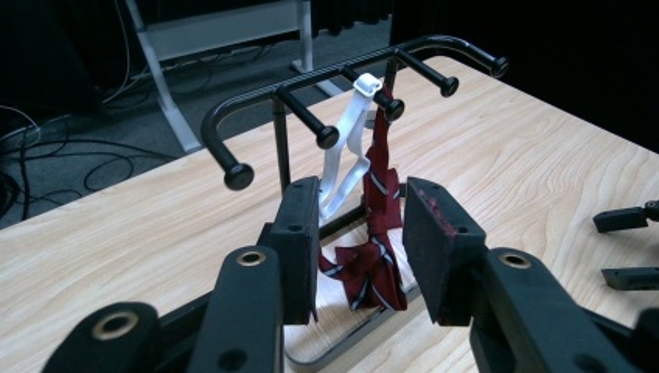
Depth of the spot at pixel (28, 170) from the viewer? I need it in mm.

1326 mm

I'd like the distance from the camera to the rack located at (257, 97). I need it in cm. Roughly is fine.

18 cm

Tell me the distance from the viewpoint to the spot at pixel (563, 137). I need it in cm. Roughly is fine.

47 cm

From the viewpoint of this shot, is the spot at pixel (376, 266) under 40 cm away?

Yes

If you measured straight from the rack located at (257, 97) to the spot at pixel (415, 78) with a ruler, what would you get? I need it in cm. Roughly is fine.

45 cm

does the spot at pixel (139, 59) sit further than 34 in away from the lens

Yes

